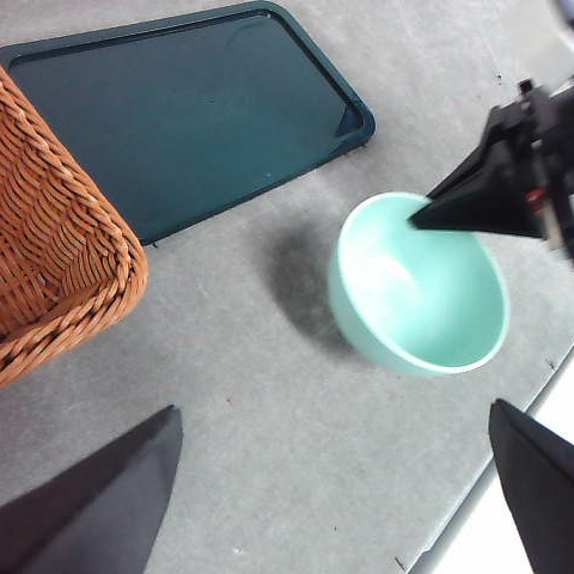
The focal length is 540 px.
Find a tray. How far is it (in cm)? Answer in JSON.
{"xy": [184, 108], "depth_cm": 40.5}
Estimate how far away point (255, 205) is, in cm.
39.8
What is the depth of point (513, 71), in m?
0.658
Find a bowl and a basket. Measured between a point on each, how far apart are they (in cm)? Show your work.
Bowl: at (419, 287), depth ≈ 39.4 cm
Basket: at (18, 239), depth ≈ 30.1 cm
Gap across the image ≈ 23.6 cm
Depth gap = 39.4 - 30.1 = 9.3 cm
Distance = sqrt(gap across the image^2 + depth gap^2) = sqrt(23.6^2 + 9.3^2) = 25.4 cm
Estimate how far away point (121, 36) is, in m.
0.405
